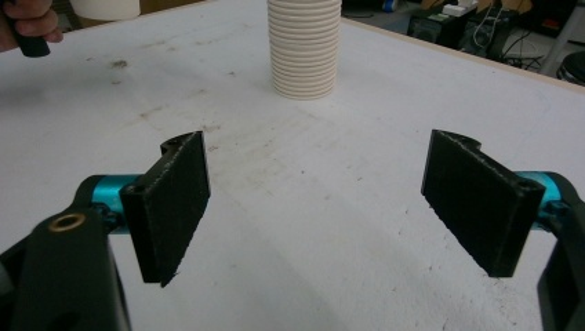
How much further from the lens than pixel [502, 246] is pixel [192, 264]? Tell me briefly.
10.1 cm.
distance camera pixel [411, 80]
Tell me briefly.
The depth is 34.2 cm.
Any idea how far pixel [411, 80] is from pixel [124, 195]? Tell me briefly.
Straight line: 34.0 cm.
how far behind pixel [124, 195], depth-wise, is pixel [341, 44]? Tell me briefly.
It's 35.1 cm deeper.
